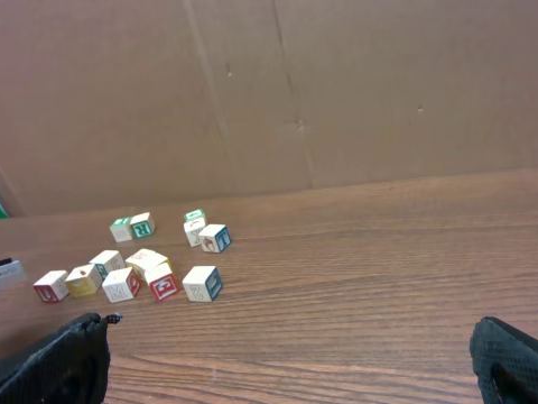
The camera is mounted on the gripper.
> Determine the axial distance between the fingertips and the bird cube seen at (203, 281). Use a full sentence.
The remaining forward travel before the fingers are even with the bird cube seen at (203, 281) is 0.268 m.
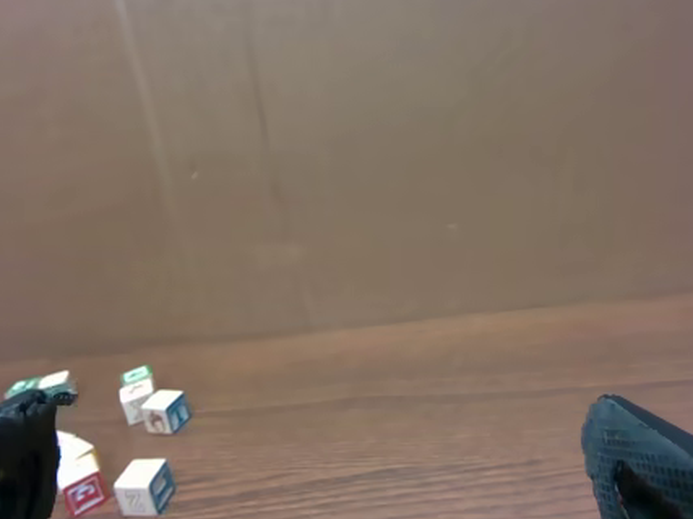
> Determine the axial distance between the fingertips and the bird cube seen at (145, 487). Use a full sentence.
The remaining forward travel before the fingers are even with the bird cube seen at (145, 487) is 0.209 m.
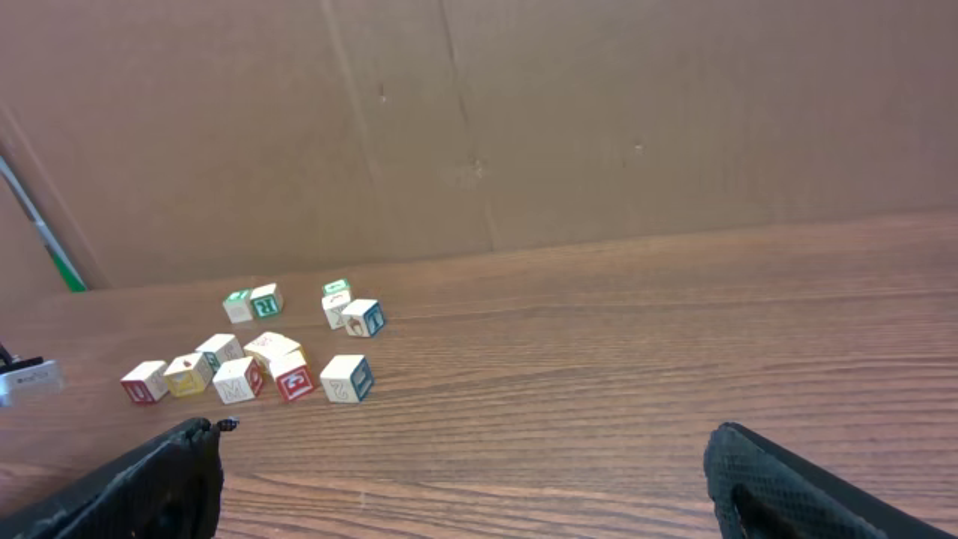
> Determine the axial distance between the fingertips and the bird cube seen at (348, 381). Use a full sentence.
The remaining forward travel before the fingers are even with the bird cube seen at (348, 381) is 0.264 m.
